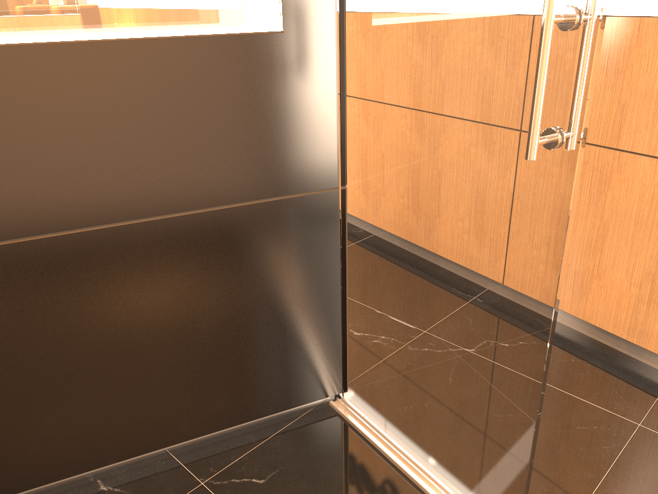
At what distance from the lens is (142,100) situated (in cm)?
161

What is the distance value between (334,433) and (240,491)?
16.8 inches

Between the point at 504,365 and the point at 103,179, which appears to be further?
the point at 103,179

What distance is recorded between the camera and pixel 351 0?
168 cm

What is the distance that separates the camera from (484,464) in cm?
171

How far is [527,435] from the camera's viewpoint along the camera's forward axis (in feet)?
5.01

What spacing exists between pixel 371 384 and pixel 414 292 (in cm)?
52

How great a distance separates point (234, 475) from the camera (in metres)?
2.02

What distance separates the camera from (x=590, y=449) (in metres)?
2.09

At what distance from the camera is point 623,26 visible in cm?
223

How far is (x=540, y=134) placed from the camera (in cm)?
127

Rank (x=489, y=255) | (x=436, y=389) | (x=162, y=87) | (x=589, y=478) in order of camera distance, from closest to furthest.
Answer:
(x=489, y=255) → (x=162, y=87) → (x=436, y=389) → (x=589, y=478)

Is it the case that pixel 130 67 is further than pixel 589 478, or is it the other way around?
pixel 589 478

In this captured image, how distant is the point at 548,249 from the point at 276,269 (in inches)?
38.1

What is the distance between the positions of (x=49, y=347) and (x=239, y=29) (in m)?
1.12

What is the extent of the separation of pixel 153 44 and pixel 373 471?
1.57m

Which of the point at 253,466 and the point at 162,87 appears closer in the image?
the point at 162,87

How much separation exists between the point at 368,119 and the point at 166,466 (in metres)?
1.42

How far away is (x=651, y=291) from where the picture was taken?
2.41m

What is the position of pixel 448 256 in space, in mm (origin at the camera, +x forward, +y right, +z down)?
(1608, 338, 26)

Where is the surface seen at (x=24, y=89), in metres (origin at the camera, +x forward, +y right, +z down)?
(1.48, -0.79, -0.41)

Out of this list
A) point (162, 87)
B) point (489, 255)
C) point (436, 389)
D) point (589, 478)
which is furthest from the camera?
point (589, 478)

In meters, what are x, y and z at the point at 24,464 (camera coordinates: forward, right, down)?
(1.87, -1.00, 0.71)
